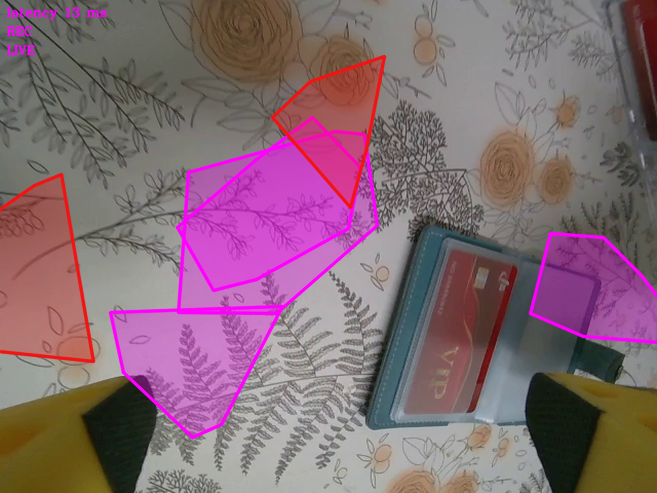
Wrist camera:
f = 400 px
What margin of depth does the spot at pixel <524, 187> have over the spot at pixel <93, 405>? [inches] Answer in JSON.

{"result_in": 6}

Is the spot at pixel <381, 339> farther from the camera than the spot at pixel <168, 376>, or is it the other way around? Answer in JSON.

{"result": "spot at pixel <381, 339>"}

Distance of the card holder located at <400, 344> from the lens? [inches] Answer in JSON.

{"result_in": 8}

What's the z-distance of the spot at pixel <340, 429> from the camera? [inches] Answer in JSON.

{"result_in": 8}

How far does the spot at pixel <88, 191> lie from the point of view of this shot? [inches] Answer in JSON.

{"result_in": 5}

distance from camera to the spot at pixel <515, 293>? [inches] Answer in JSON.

{"result_in": 9}

